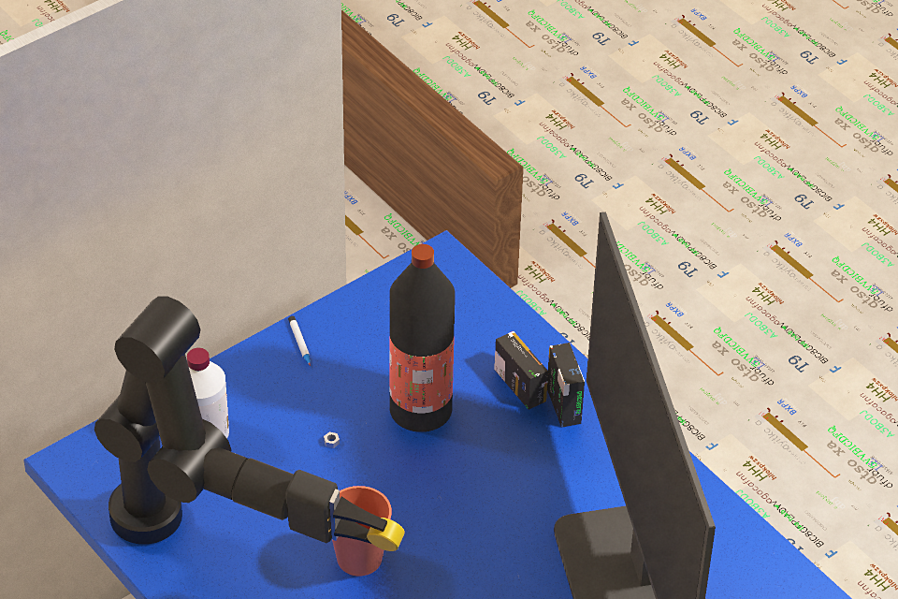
<question>For this photo, is the cylinder at pixel column 386, row 536 or the pen at pixel column 299, row 339 closer to the camera?</question>
<answer>the cylinder</answer>
<question>Tell me how far it is between the pen at pixel column 299, row 339 and the spot at column 123, row 449.</question>
<answer>0.45 meters</answer>
<question>Tell me how far into the scene the bottle at pixel column 421, row 344 sits, measured from the camera.</question>
<answer>Roughly 3.45 meters from the viewpoint.</answer>
<question>Distance, the box at pixel column 521, row 370 to the cylinder at pixel column 386, row 536?</question>
<answer>Roughly 0.48 meters in a straight line.</answer>
<question>Would you say the spot at column 794, row 554 or the spot at column 280, row 226 is farther from the camera?</question>
<answer>Looks like the spot at column 280, row 226.</answer>
<question>Tell me which of the spot at column 705, row 116 and the box at pixel column 521, row 370 is more distant from the lens.</question>
<answer>I'd go with the spot at column 705, row 116.</answer>
